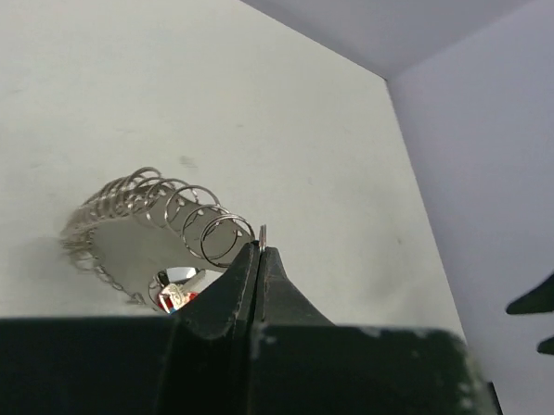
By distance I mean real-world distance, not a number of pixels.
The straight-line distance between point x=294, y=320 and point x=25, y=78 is 12.0 in.
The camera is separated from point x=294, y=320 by 3.0 in.
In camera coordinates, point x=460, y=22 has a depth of 29.0 in.
